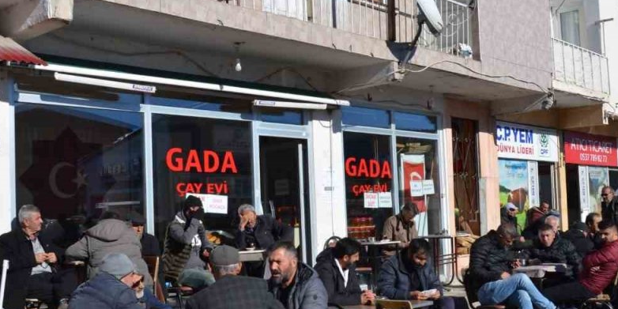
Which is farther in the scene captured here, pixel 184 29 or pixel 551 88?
pixel 551 88

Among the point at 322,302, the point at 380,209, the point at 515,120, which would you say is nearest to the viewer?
the point at 322,302

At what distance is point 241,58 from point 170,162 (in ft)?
6.18

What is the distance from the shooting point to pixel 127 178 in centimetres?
989

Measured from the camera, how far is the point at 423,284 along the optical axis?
7.95 metres

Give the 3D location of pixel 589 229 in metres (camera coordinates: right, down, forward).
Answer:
(4.14, 1.11, 12.18)

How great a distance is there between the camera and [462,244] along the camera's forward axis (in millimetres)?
14978

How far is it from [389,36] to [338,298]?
5629mm

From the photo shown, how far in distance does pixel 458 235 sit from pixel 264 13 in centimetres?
581

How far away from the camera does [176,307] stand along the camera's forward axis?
748cm

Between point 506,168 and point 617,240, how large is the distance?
23.7 feet

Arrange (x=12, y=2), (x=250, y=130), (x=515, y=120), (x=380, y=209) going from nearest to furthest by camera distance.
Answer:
1. (x=12, y=2)
2. (x=250, y=130)
3. (x=380, y=209)
4. (x=515, y=120)

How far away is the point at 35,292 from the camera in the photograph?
8.17m

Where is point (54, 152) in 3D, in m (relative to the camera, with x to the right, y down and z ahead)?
(-2.81, -0.02, 9.16)

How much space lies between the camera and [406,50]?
39.8 ft

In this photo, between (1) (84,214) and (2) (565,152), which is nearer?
(1) (84,214)

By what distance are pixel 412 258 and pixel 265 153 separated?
4.23m

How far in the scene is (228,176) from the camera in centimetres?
1114

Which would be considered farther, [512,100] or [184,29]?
[512,100]

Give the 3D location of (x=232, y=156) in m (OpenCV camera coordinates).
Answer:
(-1.03, 0.03, 11.23)

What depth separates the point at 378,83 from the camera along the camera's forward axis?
12.3 metres

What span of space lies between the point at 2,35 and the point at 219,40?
2.75 meters

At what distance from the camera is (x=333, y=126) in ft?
41.7
